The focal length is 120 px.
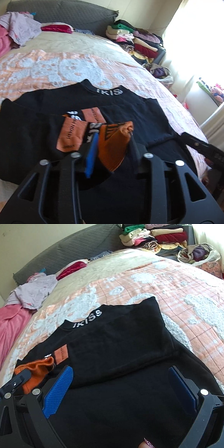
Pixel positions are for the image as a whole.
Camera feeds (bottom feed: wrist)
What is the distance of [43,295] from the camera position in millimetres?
853

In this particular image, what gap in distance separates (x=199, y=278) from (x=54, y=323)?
23.00 inches

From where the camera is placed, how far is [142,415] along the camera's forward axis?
132 mm

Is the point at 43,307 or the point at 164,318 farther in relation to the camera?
the point at 43,307

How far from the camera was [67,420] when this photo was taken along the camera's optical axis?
0.501ft

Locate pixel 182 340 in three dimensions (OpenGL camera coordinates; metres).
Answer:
(0.129, -0.008, -0.187)

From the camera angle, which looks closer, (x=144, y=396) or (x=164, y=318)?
(x=144, y=396)

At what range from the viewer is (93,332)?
0.28 metres

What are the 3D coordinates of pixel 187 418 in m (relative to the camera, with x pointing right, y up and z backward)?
(0.098, -0.111, -0.104)

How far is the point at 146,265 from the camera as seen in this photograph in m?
0.55

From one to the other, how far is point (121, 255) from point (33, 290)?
91.4 centimetres

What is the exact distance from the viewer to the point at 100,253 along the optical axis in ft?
5.07

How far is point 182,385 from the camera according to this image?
74 millimetres

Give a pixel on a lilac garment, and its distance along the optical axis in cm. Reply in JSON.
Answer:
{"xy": [32, 292], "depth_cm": 82.2}

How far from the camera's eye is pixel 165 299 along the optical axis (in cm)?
28.9

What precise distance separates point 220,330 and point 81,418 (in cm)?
30.2

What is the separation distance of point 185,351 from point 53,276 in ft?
5.62

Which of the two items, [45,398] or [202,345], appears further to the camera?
[202,345]
